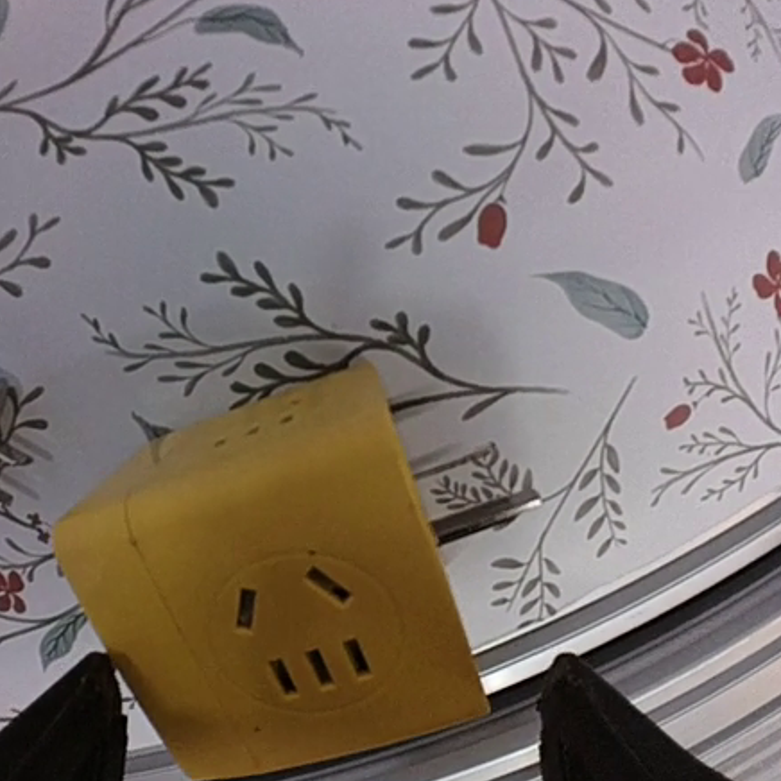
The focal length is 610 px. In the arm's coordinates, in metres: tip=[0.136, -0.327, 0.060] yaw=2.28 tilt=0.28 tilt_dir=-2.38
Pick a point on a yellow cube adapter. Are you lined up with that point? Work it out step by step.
Yellow cube adapter: pixel (253, 568)
Where the gripper would land: (331, 695)
Gap right in the picture ≈ -0.011 m
Gap up in the picture ≈ 0.025 m
Picture right, in the arm's axes = (cos(yaw), sin(yaw)) = (cos(2.28), sin(2.28)) = (-0.651, 0.759)
Picture up, in the arm's axes = (-sin(yaw), cos(yaw)) = (-0.759, -0.651)
Move = gap right × picture right + gap up × picture up = -0.011 × (-0.651, 0.759) + 0.025 × (-0.759, -0.651) = (-0.012, -0.025) m
Goal = tip + move = (0.136, -0.327) + (-0.012, -0.025) = (0.124, -0.352) m
Distance to move = √((-0.012)² + (-0.025)²) = 0.028 m
Lined up (within 0.02 m)? 0.028 ≥ 0.02, so no
